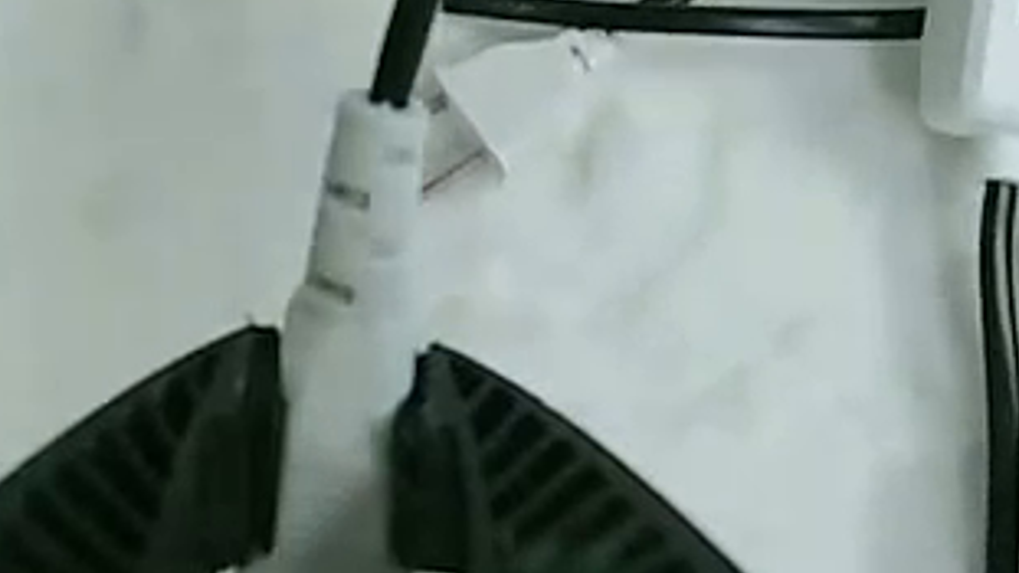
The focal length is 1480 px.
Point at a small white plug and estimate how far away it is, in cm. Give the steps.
Pixel: (496, 103)
Edges: (501, 47), (528, 152)
Apparent size = sqrt((528 - 501)^2 + (152 - 47)^2) = 108 px
Actual size: about 2.1 cm
Distance = focal length * actual size / apparent size = 1480 * 2.1 / 108 = 28.8 cm
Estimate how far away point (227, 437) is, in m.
0.120
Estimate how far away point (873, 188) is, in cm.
26.3
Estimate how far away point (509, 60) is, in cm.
27.7
